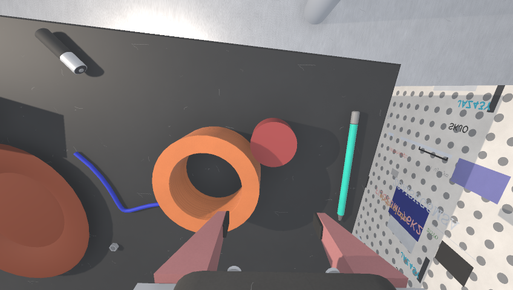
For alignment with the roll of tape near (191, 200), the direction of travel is left.
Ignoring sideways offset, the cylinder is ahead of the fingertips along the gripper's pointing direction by 9.3 centimeters.
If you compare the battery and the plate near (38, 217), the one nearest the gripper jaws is the battery.
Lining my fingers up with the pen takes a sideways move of 9.6 centimeters to the right.
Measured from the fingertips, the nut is 28.2 centimeters away.
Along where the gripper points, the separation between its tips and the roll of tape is 10.4 centimeters.
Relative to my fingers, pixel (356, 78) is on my right.
